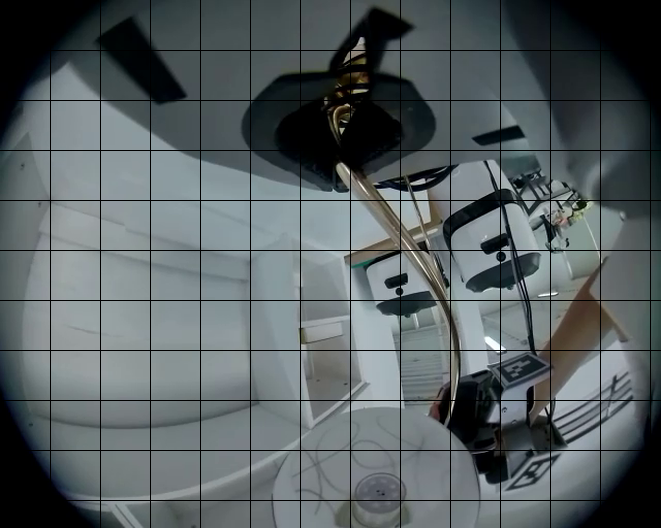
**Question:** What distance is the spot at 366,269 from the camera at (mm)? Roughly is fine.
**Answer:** 1189 millimeters

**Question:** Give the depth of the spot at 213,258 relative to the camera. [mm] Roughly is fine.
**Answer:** 435 millimeters

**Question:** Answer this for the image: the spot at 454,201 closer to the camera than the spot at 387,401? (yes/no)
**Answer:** Yes

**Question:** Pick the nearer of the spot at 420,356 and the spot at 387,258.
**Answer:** The spot at 387,258

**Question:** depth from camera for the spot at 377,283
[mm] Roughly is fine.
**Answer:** 1136 millimeters

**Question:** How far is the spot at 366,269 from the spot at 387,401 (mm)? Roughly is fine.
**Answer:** 1224 millimeters

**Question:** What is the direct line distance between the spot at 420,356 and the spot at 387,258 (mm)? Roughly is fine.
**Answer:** 3827 millimeters

